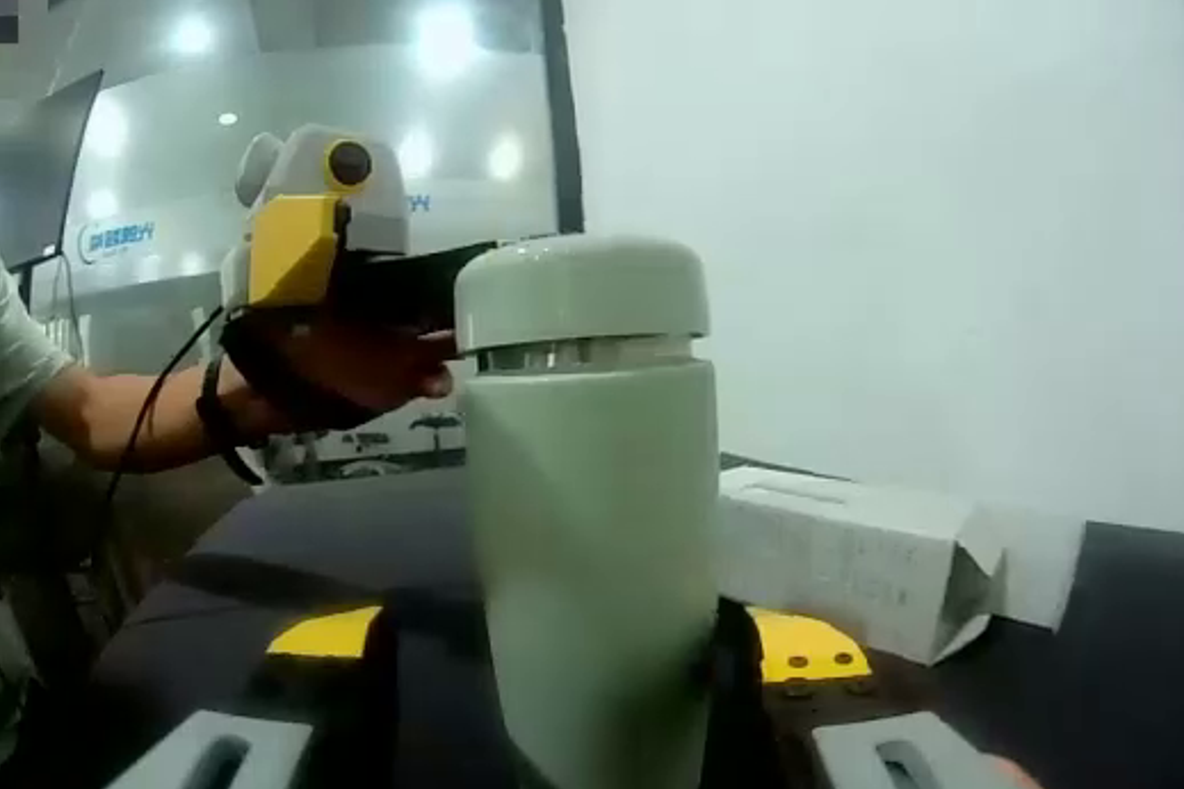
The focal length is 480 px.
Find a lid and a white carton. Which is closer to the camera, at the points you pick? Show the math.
Lid: at (566, 286), depth ≈ 9.1 cm
White carton: at (897, 566), depth ≈ 17.1 cm
Depths: 9.1 < 17.1
Closer to the camera: lid
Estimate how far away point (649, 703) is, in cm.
9.4
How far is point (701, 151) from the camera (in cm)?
65.8
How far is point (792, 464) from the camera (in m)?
0.57
